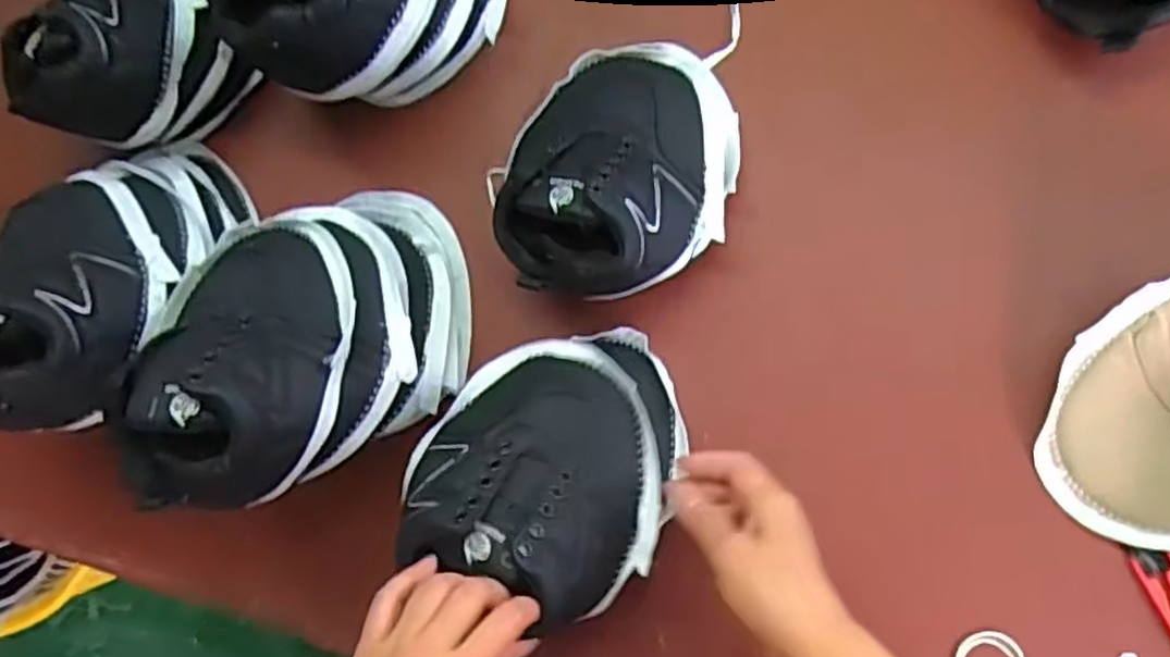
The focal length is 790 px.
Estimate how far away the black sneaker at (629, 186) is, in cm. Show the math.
Edges: (618, 47), (616, 299)
Real span across the view ≈ 18.5 cm
Apparent span = √((618 - 616)² + (299 - 47)²) = 252 px
Distance from the camera = focal length · real span / apparent span = 790 · 18.5 / 252 = 58.0 cm
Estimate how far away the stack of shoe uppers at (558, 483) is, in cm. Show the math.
Edges: (541, 339), (541, 637)
Real span across the view ≈ 20.3 cm
Apparent span = 637 - 339 = 298 px
Distance from the camera = focal length · real span / apparent span = 790 · 20.3 / 298 = 53.8 cm
